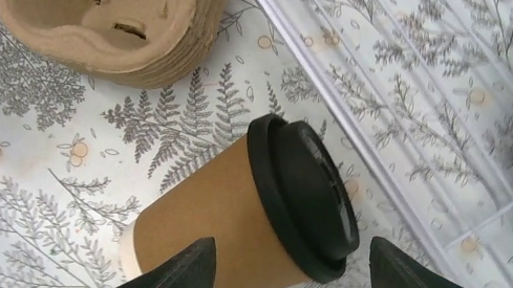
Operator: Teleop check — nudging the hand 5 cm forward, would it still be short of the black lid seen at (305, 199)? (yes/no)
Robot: No.
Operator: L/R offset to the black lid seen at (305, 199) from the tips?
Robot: Right 0.6 cm.
